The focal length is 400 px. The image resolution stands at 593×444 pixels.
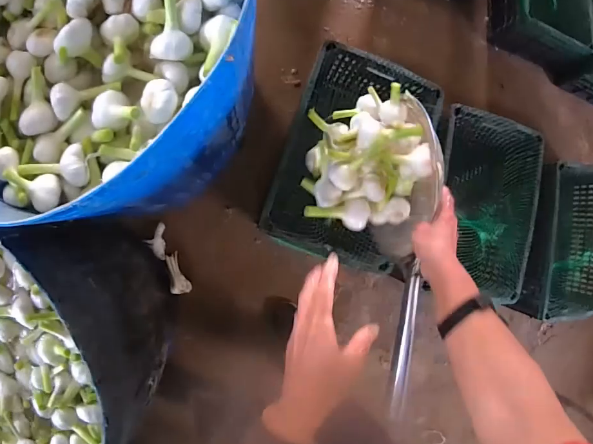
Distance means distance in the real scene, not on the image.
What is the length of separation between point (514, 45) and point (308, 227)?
0.929 metres

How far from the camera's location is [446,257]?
469mm

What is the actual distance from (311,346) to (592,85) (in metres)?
1.368

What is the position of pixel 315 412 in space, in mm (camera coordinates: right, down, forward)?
(17, 170, 323)

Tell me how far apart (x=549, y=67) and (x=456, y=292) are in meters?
1.133

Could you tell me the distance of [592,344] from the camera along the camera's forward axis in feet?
4.177

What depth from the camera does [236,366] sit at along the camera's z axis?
41.03 inches

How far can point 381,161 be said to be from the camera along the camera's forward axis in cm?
66.8

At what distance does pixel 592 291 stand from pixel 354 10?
1.183m

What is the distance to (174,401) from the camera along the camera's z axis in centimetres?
101.1

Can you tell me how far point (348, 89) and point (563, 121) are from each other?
934 mm

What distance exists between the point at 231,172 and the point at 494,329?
784mm

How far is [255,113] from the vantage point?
103.1 centimetres

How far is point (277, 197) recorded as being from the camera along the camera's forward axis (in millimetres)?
846

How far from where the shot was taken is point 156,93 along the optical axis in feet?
1.570

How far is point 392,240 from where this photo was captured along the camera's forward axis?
69.1 cm

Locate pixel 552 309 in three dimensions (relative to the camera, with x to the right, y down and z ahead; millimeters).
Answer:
(749, 279, 968)

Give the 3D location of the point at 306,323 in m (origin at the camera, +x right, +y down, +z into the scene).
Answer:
(0.010, 0.100, 0.380)
